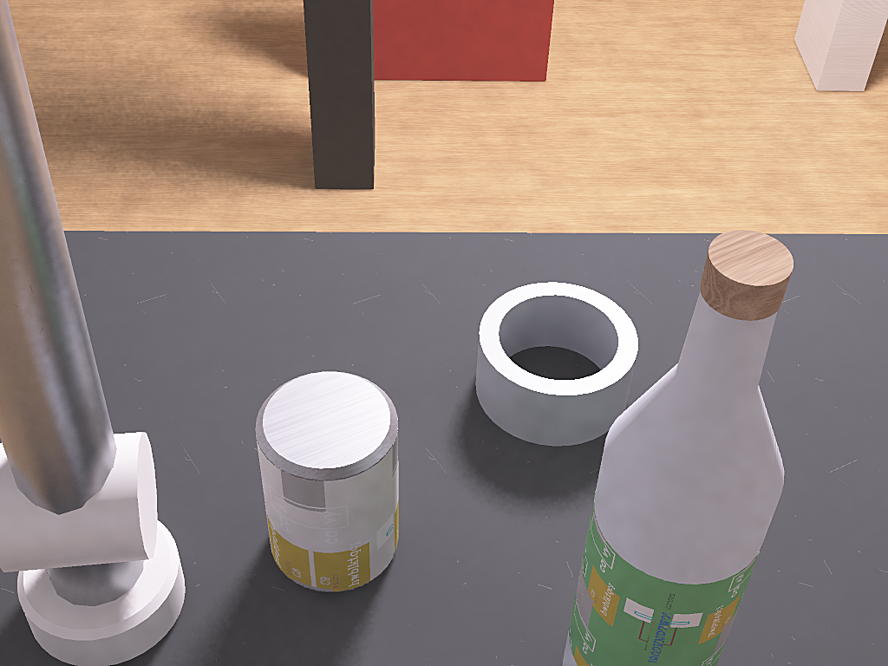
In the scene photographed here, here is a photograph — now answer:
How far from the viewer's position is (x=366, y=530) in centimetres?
63.0

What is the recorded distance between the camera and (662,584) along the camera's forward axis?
1.651 ft

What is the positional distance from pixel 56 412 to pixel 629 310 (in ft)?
1.443

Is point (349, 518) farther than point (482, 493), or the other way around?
point (482, 493)

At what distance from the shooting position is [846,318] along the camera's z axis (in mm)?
835

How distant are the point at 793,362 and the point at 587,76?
1.627m

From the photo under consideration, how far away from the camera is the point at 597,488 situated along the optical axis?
0.518 m

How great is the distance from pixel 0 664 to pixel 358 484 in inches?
8.64

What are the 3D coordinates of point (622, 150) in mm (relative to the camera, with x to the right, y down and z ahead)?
(328, -336, 2171)

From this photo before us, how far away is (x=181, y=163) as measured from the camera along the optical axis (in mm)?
2108

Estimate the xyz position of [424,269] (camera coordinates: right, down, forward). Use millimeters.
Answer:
(-14, -46, 860)

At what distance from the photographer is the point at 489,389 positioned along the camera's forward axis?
0.745m

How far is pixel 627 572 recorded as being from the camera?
511 mm

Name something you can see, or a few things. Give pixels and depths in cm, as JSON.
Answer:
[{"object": "bottle", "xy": [688, 480], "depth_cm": 46.7}]

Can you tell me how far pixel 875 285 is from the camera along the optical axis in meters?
0.860

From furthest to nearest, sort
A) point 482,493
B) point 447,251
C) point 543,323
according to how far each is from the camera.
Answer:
point 447,251 > point 543,323 > point 482,493

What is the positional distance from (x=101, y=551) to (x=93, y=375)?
3.73 inches

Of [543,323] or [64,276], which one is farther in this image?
[543,323]
